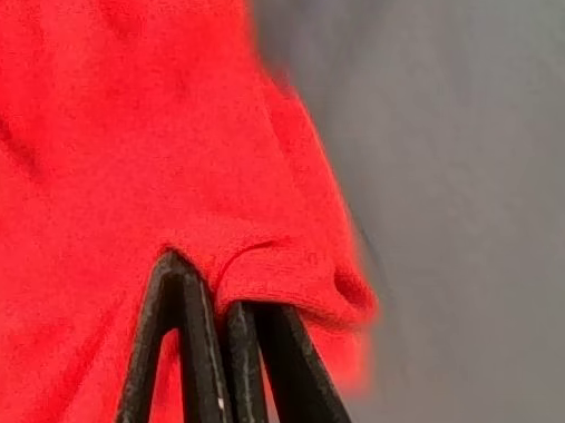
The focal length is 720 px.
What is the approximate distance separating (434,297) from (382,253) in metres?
0.021

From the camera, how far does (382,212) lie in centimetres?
22.7

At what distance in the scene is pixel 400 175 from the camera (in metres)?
0.228

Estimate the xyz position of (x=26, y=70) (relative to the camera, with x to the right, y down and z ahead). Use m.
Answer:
(-0.071, -0.039, 0.194)

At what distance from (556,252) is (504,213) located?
1.9 centimetres

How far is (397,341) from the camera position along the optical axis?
0.745 ft

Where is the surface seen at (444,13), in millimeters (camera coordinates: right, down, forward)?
(46, -58, 229)

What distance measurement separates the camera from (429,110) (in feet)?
0.751

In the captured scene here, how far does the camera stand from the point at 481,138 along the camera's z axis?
23.0 centimetres

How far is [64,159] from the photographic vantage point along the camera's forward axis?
0.624 feet

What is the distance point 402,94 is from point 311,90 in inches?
1.07

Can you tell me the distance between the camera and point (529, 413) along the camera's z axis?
22.8cm

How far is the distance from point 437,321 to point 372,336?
20 millimetres

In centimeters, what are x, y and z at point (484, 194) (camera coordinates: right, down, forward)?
(5.8, -0.5, 23.0)

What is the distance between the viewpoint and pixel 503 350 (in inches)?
9.01

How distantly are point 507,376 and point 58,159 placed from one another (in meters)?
0.148

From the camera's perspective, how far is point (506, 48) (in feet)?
0.757

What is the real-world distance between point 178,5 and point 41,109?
46 mm
